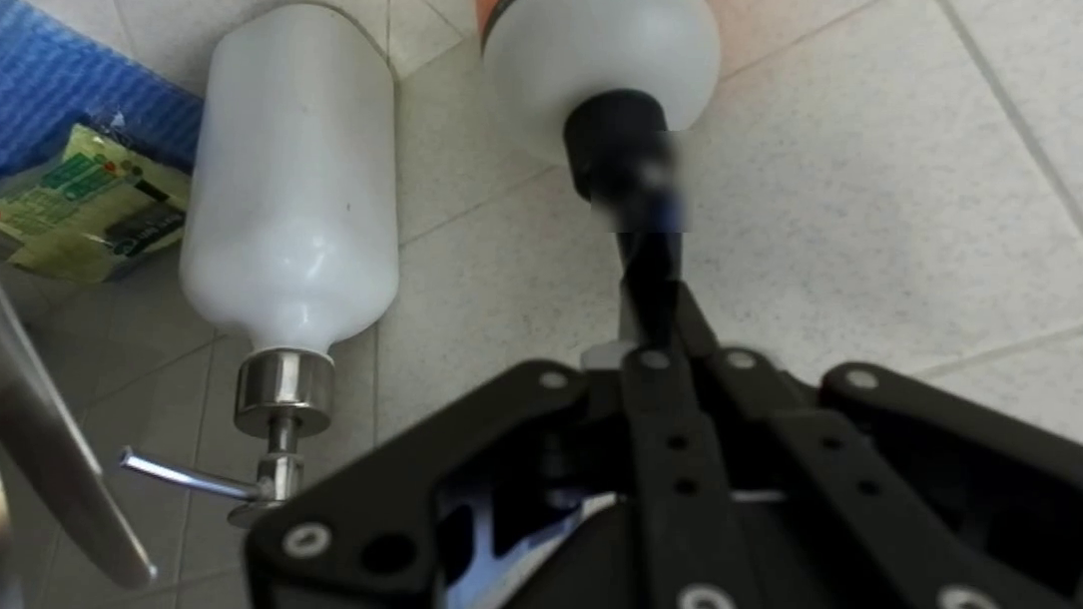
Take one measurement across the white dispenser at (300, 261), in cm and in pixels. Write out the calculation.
Physical size ≈ 7.5 cm
Edges: (179, 264), (397, 259)
Size in pixels = √((397 − 179)² + (264 − 259)²) = 218 px
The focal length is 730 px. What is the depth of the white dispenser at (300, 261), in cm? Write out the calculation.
Depth = focal length × physical size / size in pixels = 730 × 7.5 / 218 = 25.1 cm
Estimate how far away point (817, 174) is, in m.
0.205
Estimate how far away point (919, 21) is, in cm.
20.5
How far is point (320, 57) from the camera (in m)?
0.288
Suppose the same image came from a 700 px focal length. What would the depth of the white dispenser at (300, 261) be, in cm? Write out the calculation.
Depth = focal length × physical size / size in pixels = 700 × 7.5 / 218 = 24.1 cm
